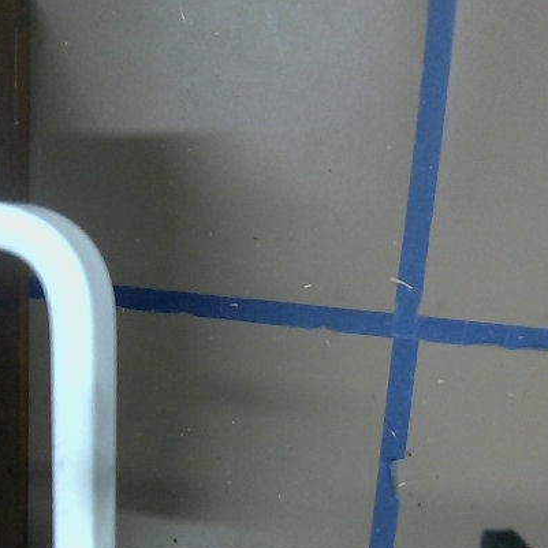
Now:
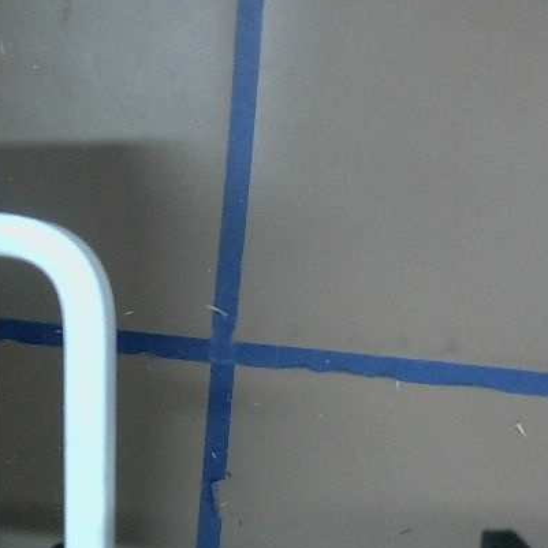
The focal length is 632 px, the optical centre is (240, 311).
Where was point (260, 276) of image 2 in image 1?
[449, 247]
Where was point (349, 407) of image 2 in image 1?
[543, 387]
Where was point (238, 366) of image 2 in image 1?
[422, 342]
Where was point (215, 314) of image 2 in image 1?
[399, 288]
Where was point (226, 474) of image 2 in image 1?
[405, 454]
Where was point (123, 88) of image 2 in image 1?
[308, 51]
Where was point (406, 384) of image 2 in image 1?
out of view
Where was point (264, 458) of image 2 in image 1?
[447, 438]
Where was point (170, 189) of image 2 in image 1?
[354, 156]
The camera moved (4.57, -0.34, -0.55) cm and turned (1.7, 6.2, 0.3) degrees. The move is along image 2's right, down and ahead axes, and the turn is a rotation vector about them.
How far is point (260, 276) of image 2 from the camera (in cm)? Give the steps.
Same point in image 1: (449, 247)
Lens distortion: small
Corrected for the turn = (449, 247) rotated by (-1.7, -6.2, -0.3) degrees = (375, 267)
Parallax in x = 375 - 260 = 115 px
Pixels from centre = 375 - 240 = 135 px
Depth = (focal length × move right - pixels from centre × move ahead) / parallax = (632 × 4.57 - 135 × (-0.55)) / 115 = (2888.24 - (-74.25)) / 115 = 2962.49 / 115 = 25.8 cm
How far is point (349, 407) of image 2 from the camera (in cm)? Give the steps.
Same point in image 1: (543, 387)
Lens distortion: small
Corrected for the turn = (543, 387) rotated by (-1.7, -6.2, -0.3) degrees = (464, 401)
Parallax in x = 464 - 349 = 115 px
Pixels from centre = 464 - 240 = 224 px
Depth = (focal length × move right - pixels from centre × move ahead) / parallax = (632 × 4.57 - 224 × (-0.55)) / 115 = (2888.24 - (-123.2)) / 115 = 3011.44 / 115 = 26.2 cm
